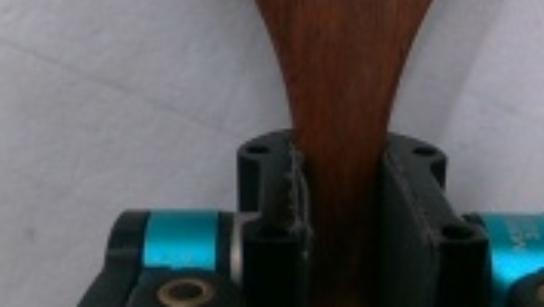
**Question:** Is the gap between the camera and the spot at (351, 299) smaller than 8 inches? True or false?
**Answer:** true

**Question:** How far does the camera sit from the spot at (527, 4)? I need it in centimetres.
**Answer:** 10.2 centimetres

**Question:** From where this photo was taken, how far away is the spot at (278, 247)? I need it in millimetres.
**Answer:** 68 millimetres

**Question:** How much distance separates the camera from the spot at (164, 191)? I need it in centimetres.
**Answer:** 10.9 centimetres

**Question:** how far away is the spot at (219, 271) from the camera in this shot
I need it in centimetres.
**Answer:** 7.1 centimetres

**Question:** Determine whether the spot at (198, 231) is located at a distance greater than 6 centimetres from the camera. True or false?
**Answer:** true

